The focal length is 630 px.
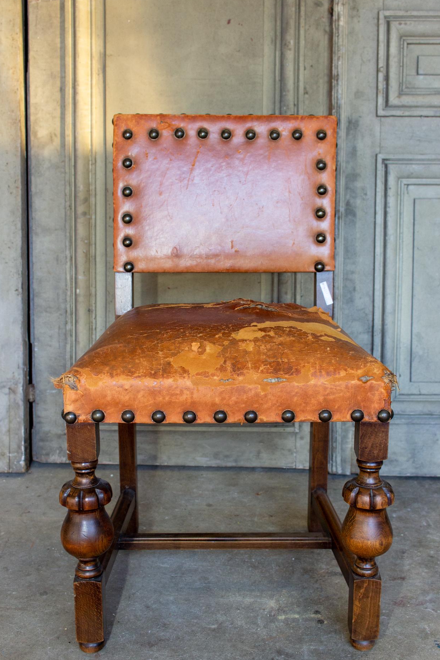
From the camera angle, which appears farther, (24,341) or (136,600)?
(24,341)

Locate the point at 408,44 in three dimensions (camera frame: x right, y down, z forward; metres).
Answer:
(0.54, -0.82, 1.82)

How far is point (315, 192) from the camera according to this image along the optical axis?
1.41 m

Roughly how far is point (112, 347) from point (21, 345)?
980 millimetres

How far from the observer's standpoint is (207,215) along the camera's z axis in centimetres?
142

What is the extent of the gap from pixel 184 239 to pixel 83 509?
25.8 inches

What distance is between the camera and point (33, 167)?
1914 millimetres

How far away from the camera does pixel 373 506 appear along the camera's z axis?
39.9 inches

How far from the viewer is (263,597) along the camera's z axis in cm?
125

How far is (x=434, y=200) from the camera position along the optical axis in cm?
186

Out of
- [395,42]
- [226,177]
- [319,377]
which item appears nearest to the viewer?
[319,377]

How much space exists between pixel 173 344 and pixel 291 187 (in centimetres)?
56

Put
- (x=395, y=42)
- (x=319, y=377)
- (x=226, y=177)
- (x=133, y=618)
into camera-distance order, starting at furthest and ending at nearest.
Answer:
(x=395, y=42), (x=226, y=177), (x=133, y=618), (x=319, y=377)

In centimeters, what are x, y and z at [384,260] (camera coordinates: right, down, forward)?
(49, -21, 188)

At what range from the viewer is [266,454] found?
6.43ft

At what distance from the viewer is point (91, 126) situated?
188 cm

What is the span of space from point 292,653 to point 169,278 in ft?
3.72

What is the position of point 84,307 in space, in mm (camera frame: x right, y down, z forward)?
(-417, -69, 1941)

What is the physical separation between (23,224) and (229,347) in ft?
3.68

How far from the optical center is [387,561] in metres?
1.41

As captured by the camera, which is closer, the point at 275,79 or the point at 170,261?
the point at 170,261

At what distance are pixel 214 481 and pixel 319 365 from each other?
0.97 metres

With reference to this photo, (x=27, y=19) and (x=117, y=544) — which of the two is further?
(x=27, y=19)
